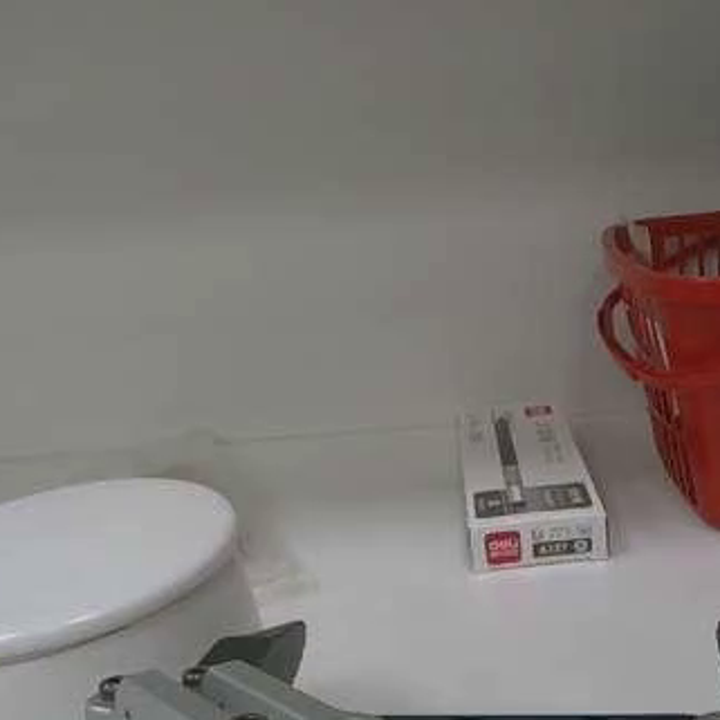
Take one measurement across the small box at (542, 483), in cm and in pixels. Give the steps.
True span ~ 5.6 cm
Opposite edges: (465, 491), (590, 479)
Span in the image = sqrt((590 - 465)**2 + (491 - 479)**2) = 126 px
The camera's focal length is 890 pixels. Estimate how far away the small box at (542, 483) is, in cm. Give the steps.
Depth = focal length * true span / span in the image = 890 * 5.6 / 126 = 39.6 cm
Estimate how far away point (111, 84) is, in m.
0.478
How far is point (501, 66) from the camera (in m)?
0.467
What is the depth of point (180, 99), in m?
0.479
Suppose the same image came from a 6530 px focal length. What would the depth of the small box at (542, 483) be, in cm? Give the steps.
Depth = focal length * true span / span in the image = 6530 * 5.6 / 126 = 290.2 cm
